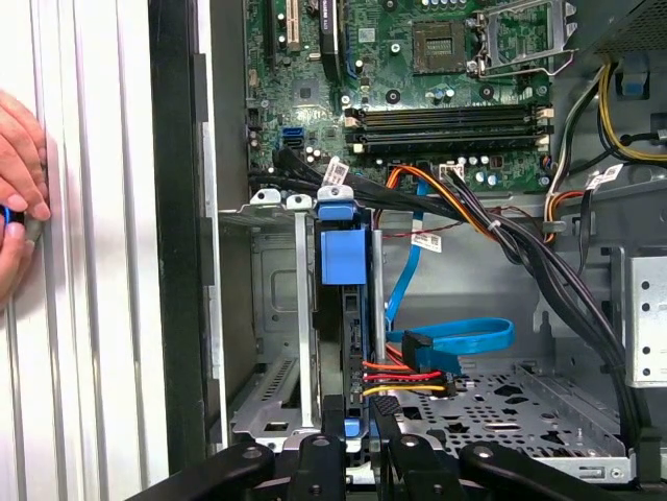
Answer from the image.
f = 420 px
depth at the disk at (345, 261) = 20.1cm
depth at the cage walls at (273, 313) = 35.8cm
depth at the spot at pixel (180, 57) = 18.6cm
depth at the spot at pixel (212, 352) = 19.6cm
